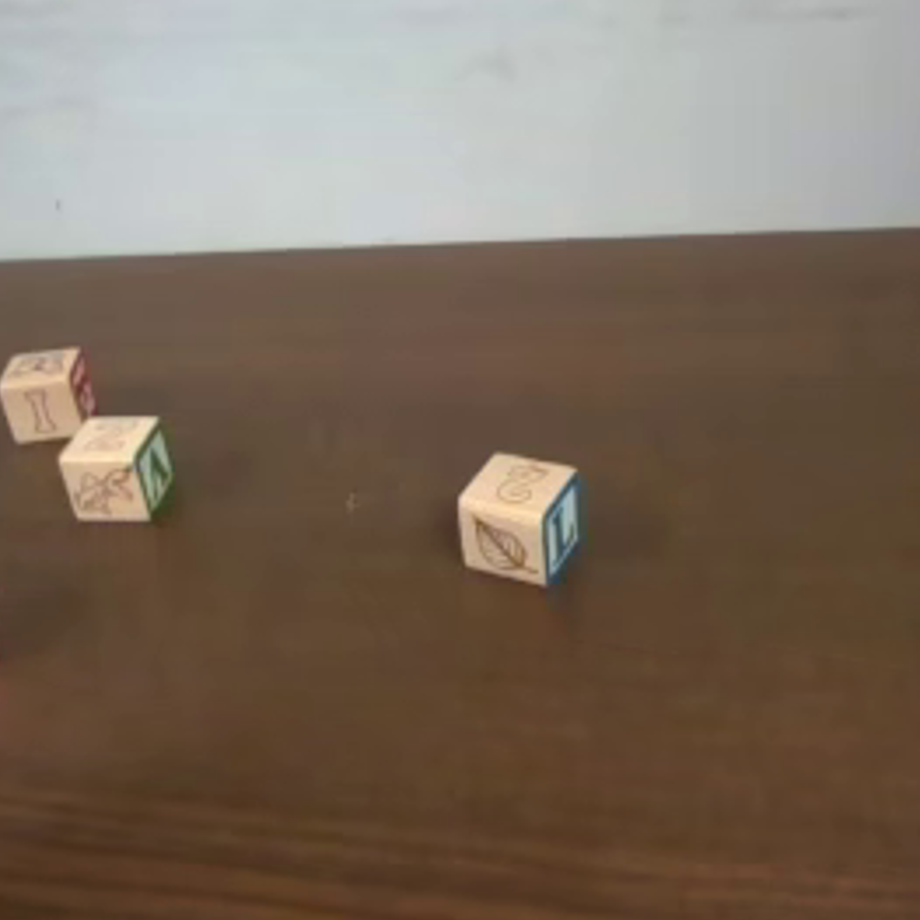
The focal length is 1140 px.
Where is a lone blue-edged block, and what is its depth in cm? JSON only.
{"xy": [536, 515], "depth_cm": 36.4}
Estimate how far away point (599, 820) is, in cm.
29.5
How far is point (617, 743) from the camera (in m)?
0.32
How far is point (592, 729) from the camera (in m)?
0.32
